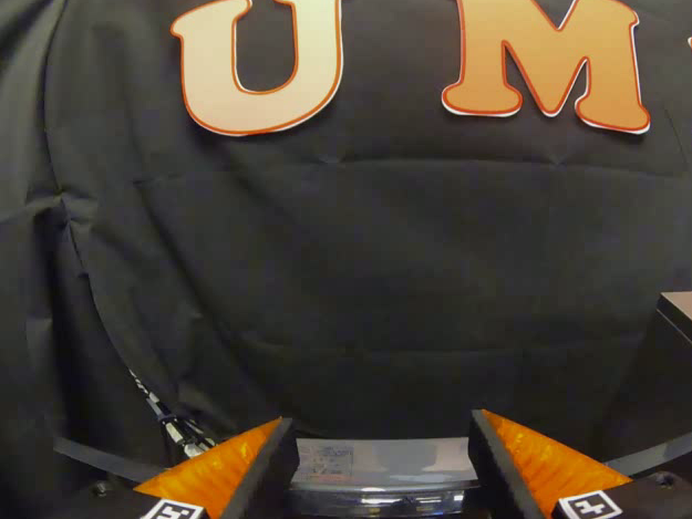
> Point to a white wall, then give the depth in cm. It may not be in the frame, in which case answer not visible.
not visible
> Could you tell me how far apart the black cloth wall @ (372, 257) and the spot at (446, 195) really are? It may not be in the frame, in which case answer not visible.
About 16.5 centimeters
